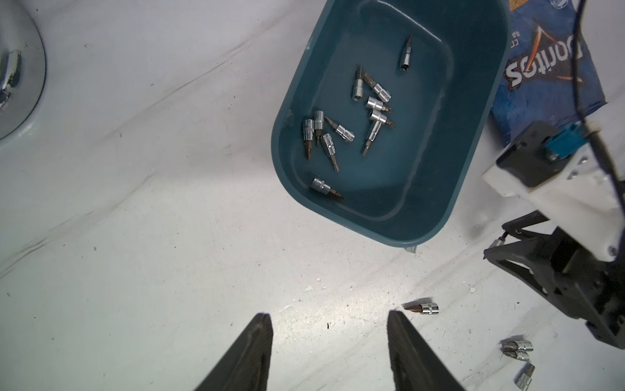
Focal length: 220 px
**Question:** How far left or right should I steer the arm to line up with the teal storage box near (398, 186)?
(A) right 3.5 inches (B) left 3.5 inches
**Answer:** (A)

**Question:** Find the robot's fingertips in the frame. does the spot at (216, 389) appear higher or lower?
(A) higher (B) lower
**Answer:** (B)

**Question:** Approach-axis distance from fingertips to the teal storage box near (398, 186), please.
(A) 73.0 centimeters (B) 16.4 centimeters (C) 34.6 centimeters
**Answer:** (B)

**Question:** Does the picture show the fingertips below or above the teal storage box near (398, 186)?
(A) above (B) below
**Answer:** (B)

